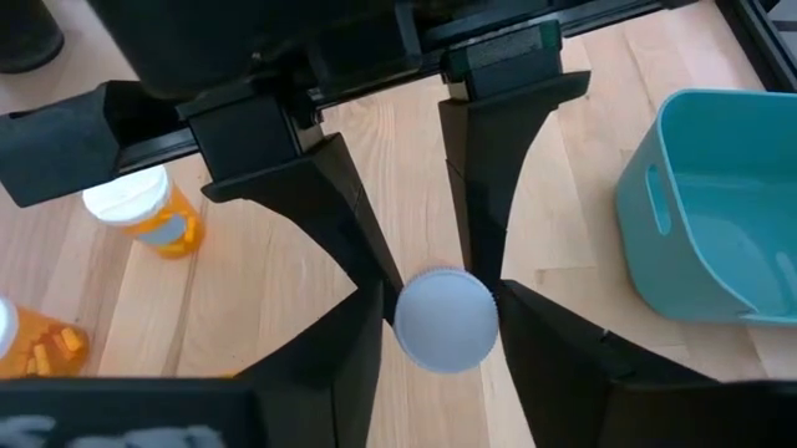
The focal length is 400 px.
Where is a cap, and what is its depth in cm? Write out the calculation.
Position in the image: (446, 312)
Edges: (445, 269), (445, 372)
Span in the image = 372 - 269 = 103 px
True span: about 2.6 cm
Depth = focal length * true span / span in the image = 400 * 2.6 / 103 = 10.1 cm
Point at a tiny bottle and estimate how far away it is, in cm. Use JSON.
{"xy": [140, 203], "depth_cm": 22.1}
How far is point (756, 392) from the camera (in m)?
0.037
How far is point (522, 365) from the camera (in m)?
0.088
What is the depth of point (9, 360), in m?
0.197
